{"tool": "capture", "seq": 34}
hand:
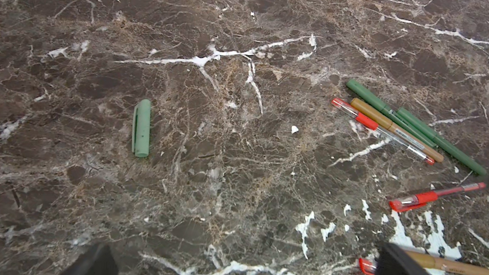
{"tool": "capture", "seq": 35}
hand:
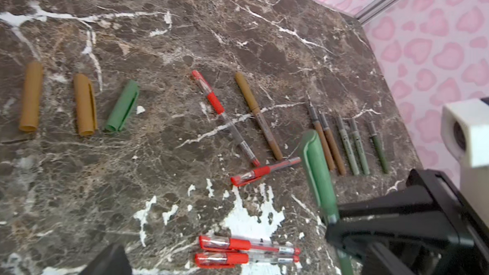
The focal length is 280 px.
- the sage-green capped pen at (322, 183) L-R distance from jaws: Right: 56 millimeters.
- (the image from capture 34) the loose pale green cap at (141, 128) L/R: Left.
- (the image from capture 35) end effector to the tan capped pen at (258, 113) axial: 300 millimeters.
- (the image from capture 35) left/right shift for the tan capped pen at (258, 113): Right: 21 millimeters.
